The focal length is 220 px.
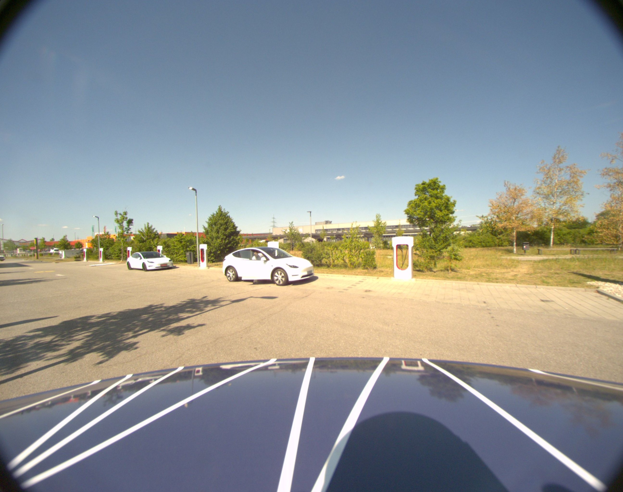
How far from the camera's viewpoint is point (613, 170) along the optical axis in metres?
17.0

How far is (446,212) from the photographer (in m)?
12.9

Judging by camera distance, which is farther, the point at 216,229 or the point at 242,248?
the point at 242,248

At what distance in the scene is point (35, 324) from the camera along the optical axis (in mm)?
5150

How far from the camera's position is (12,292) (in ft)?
30.3

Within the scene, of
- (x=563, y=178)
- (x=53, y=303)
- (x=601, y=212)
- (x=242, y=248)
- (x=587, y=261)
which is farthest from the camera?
(x=242, y=248)

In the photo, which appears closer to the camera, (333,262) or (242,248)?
(333,262)

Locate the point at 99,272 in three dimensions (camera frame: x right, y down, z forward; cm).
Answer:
(-1659, 186, 1703)

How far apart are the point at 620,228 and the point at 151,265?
3466cm

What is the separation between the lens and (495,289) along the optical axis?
7426 mm

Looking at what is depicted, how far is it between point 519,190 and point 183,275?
2682cm

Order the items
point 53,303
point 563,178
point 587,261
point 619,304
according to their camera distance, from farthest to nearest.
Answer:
point 563,178 > point 587,261 > point 53,303 > point 619,304

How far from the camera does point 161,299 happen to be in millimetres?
7501

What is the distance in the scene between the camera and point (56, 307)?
671 cm

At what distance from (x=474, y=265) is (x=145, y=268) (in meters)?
21.0

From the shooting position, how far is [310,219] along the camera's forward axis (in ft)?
81.4

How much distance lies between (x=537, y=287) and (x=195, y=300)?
1148 cm

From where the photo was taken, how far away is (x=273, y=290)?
351 inches

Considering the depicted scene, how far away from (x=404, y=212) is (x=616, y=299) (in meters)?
10.2

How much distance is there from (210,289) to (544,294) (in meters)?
11.7

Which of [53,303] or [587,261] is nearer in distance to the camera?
[53,303]

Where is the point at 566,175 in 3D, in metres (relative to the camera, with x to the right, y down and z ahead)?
(22.09, -6.39, 19.02)

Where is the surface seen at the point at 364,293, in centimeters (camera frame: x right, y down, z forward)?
(185, 161, 775)
